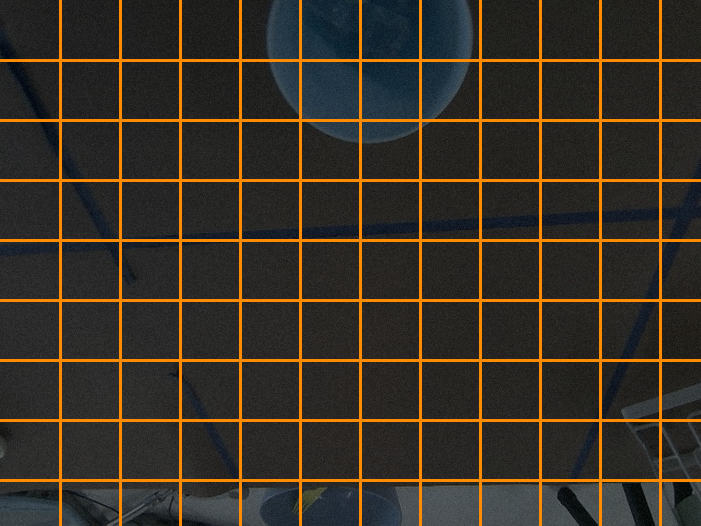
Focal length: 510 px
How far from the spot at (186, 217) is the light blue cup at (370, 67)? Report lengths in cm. 17.9
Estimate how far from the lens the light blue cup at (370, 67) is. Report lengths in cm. 24.1
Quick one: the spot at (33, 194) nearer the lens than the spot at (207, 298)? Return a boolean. true
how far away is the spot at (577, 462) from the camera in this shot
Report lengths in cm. 56.5
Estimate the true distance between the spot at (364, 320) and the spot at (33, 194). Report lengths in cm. 25.7
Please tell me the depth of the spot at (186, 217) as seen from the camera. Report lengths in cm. 35.5
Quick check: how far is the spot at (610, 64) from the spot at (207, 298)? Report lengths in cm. 31.9
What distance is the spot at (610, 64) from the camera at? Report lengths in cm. 27.7
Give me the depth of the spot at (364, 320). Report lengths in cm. 42.0
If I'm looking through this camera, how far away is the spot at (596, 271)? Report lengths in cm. 37.6
